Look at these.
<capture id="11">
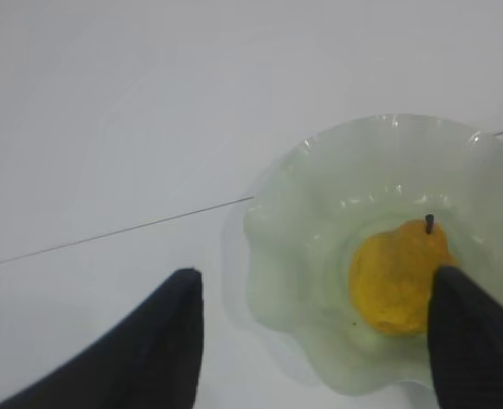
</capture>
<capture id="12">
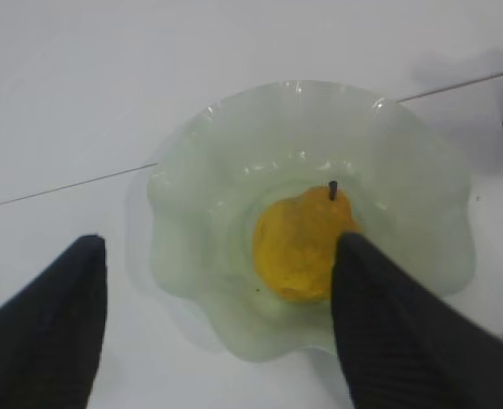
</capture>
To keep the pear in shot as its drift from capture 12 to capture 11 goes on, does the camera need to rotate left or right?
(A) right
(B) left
A
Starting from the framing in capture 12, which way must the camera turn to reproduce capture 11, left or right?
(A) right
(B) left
B
